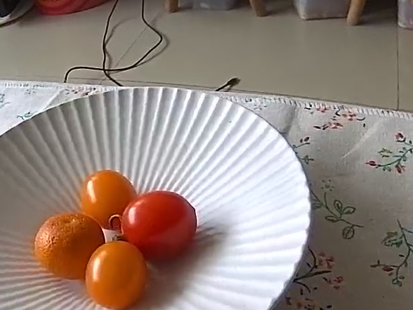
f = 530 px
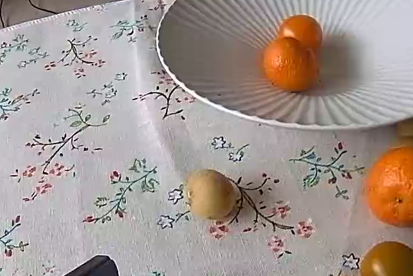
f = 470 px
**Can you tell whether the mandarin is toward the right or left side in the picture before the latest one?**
Left.

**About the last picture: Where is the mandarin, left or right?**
Right.

